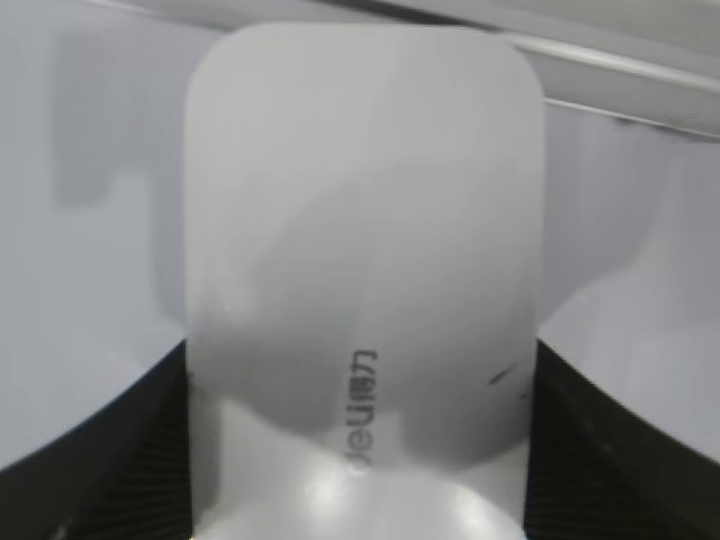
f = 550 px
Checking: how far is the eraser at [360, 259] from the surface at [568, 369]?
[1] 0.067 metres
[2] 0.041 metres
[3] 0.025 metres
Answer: 2
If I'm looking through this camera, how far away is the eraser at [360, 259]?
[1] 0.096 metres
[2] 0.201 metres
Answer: 1
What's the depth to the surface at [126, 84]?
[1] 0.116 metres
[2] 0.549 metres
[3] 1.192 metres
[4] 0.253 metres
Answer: 1
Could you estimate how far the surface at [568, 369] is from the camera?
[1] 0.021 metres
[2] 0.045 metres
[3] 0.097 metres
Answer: 3
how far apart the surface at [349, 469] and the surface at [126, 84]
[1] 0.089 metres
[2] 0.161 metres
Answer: 1
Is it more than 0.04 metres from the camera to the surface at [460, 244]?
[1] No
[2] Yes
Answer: 2
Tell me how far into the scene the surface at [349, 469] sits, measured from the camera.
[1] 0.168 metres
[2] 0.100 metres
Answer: 2
